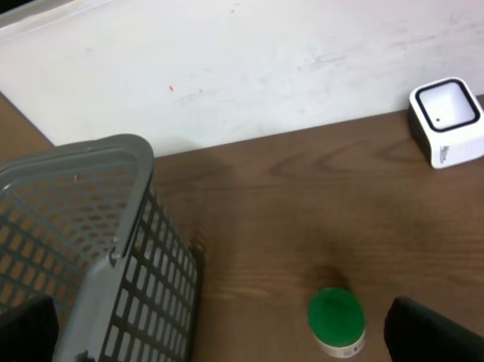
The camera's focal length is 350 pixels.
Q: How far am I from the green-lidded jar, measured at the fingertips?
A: about 14.4 inches
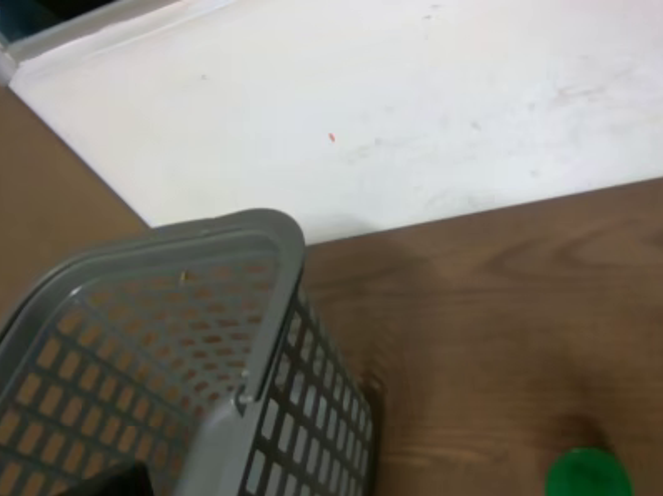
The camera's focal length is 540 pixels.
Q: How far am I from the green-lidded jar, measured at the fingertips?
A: about 14.4 inches
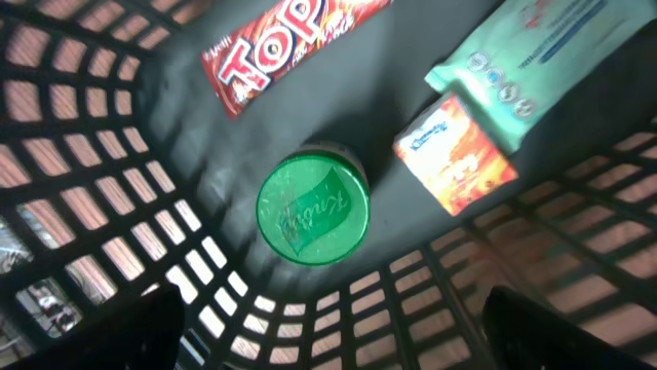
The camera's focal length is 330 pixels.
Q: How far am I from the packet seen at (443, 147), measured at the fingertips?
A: about 6.5 inches
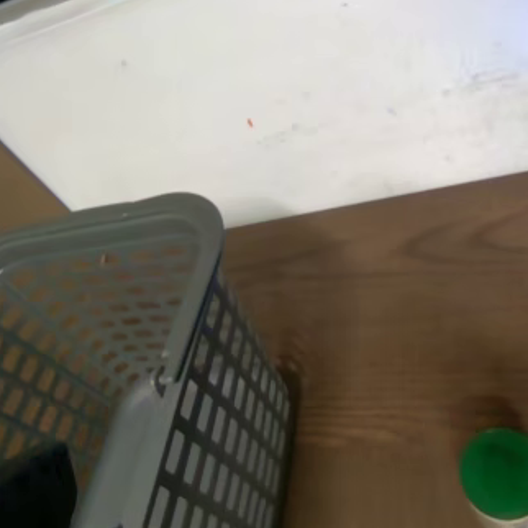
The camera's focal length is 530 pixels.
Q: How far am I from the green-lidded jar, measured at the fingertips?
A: about 14.5 inches
